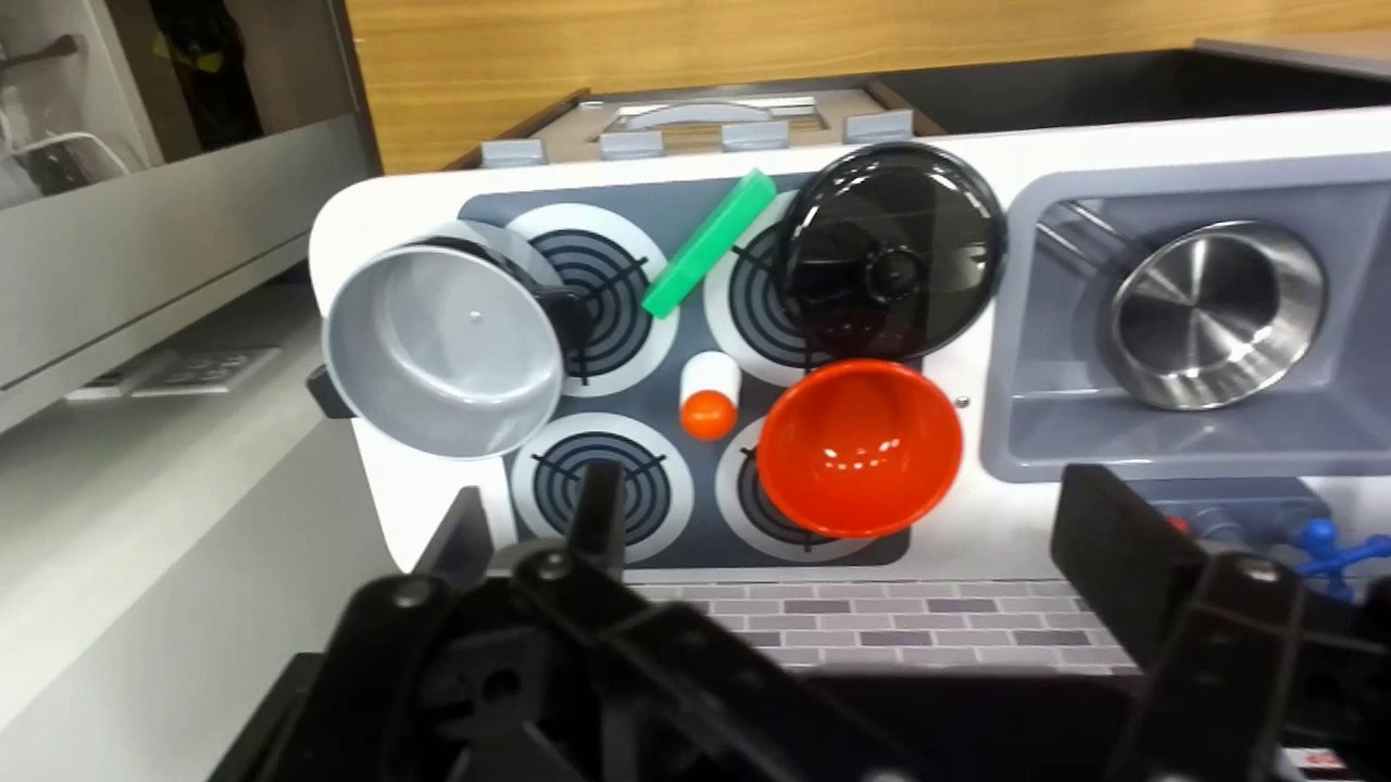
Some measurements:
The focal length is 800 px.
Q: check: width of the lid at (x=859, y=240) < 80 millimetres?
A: no
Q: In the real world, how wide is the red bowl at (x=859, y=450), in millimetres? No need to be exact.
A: approx. 110 millimetres
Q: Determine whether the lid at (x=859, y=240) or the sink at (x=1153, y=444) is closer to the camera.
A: the lid
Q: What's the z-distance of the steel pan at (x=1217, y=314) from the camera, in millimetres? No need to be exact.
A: approx. 494 millimetres
